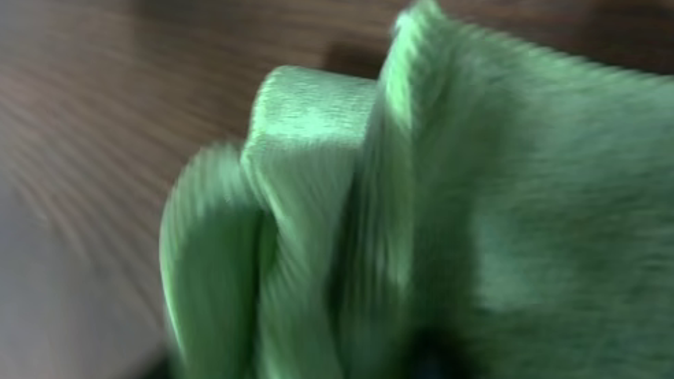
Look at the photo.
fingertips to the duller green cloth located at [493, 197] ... 2.2 in
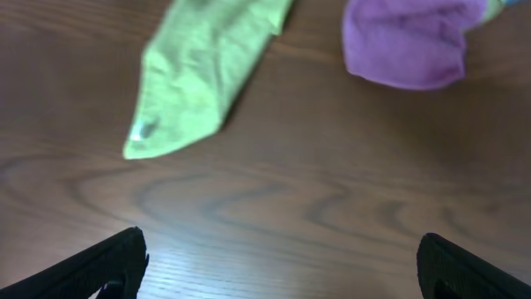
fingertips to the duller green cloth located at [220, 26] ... 13.8 in
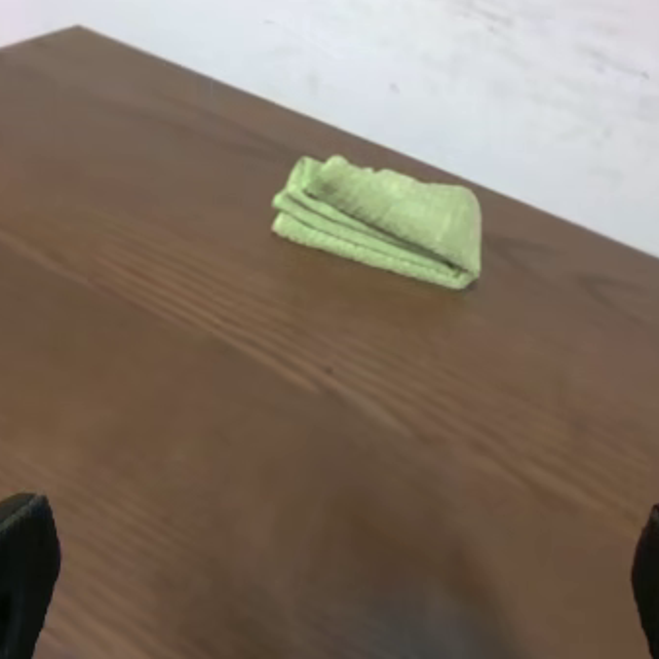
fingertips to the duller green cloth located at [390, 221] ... 16.1 in
